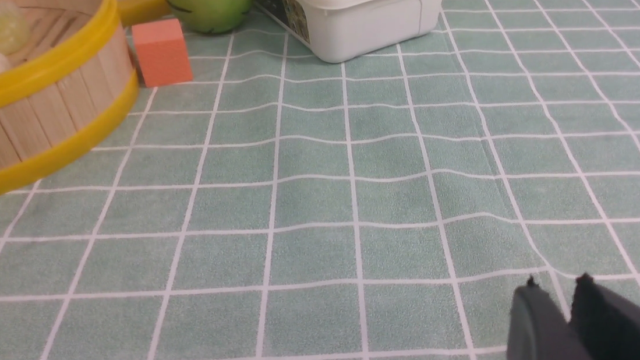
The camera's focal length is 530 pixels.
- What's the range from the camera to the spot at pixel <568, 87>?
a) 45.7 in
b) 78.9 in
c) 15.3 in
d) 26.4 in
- c
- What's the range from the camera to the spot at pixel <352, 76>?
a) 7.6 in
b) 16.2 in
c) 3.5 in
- b
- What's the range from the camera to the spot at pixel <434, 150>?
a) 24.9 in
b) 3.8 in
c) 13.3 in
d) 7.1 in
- c
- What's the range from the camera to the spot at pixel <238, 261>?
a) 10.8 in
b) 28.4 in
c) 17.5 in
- a
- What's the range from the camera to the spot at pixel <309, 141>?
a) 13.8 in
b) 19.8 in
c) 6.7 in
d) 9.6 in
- a
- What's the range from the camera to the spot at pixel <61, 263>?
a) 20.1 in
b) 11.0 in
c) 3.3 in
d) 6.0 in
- b
